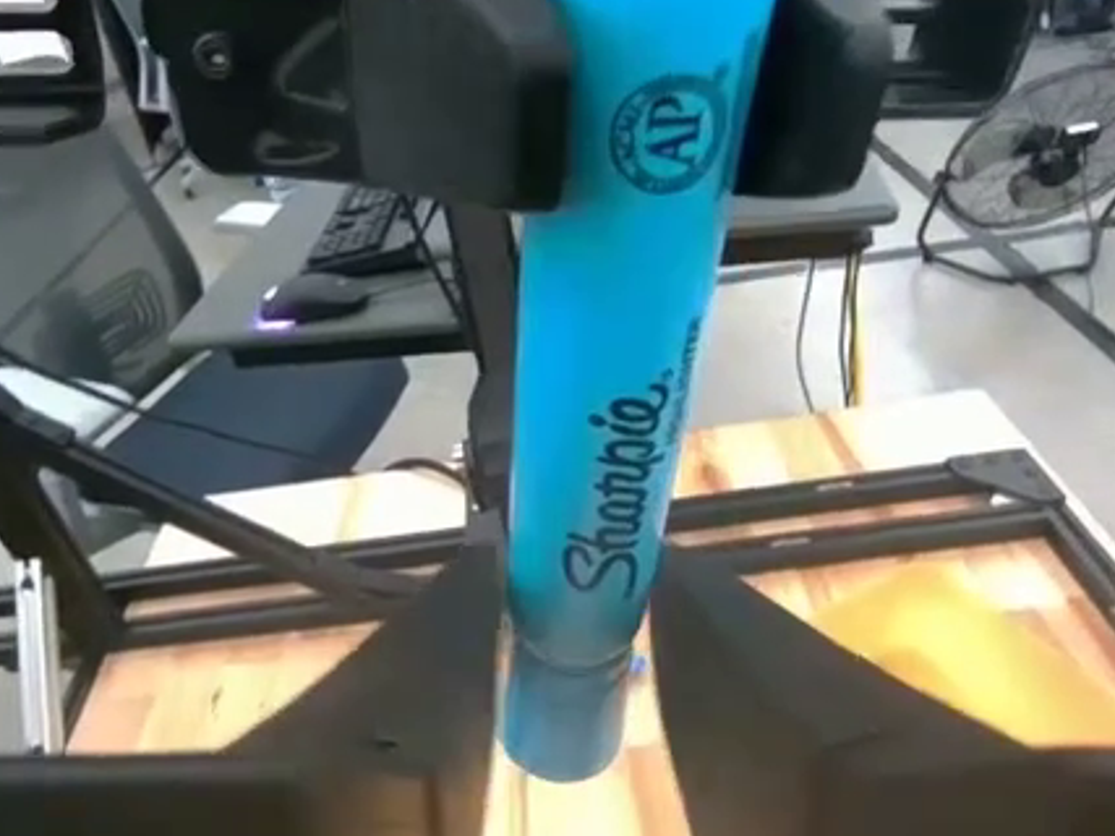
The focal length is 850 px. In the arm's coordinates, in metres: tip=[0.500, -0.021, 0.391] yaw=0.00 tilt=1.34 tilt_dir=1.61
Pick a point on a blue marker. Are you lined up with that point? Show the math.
Blue marker: at (669, 16)
Going straight down, the gripper lands: below the image
Error right in the image ≈ 0.013 m
Error up in the image ≈ -0.014 m (measured parallel to the ground, though from here the point appears above the landing spot)
Image right, in the arm's axes = (cos(yaw), sin(yaw)) = (cos(0.00), sin(0.00)) = (1.000, 0.000)
Image up, in the arm's axes = (-sin(yaw), cos(yaw)) = (0.000, 1.000)
Move = error right · image right + error up · image up = 0.013 · (1.000, 0.000) + (-0.014) · (0.000, 1.000) = (0.013, -0.014) m
Target = tip + move = (0.500, -0.021) + (0.013, -0.014) = (0.513, -0.035) m
Length of the move = √(0.013² + (-0.014)²) = 0.019 m
Lined up (within 0.02 m)? 0.019 < 0.02, so yes
